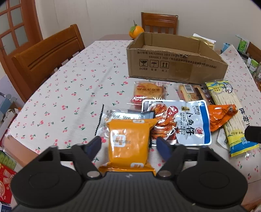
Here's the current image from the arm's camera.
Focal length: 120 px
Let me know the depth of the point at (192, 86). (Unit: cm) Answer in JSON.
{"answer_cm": 23.6}
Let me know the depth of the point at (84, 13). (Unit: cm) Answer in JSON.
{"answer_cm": 105.2}
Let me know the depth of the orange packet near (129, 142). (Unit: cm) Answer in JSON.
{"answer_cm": 14.2}
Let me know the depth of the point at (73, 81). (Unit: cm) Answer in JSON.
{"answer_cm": 30.6}
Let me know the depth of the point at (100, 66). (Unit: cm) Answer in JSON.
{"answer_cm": 34.9}
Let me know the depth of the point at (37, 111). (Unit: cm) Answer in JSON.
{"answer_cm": 23.3}
